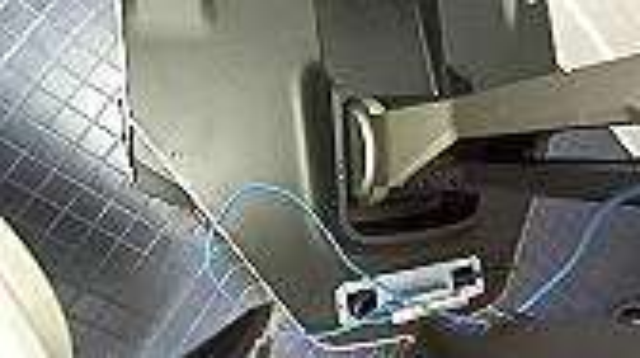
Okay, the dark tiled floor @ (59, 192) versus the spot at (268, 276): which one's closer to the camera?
the spot at (268, 276)
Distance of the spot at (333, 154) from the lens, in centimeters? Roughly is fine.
42 centimeters
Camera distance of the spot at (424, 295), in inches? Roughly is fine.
17 inches
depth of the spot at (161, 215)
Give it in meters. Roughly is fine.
0.63 meters
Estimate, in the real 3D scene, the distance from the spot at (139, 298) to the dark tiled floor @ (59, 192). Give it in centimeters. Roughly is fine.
23 centimeters
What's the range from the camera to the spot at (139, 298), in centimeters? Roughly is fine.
62 centimeters
